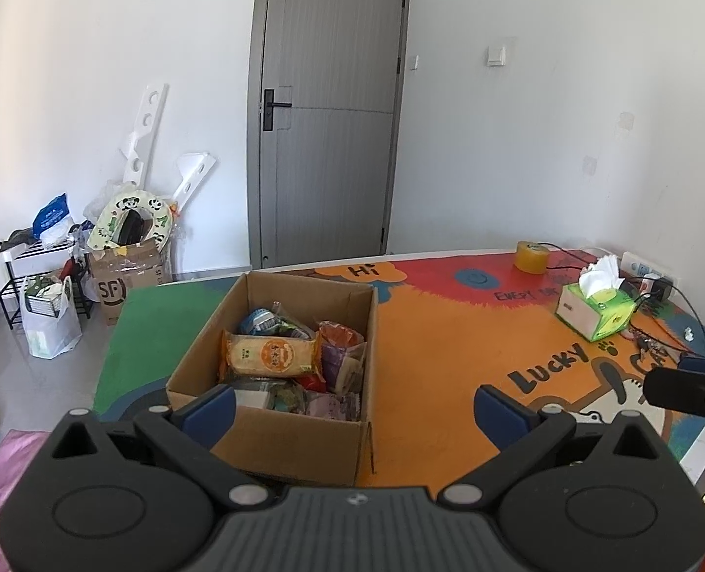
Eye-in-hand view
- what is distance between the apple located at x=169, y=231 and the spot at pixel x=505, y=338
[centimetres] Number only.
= Not in the image.
- Where in the image do you see the colourful table, and how far from the camera (in centimetres)?
= x=434, y=366, 44.2 cm
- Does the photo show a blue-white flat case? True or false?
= False.
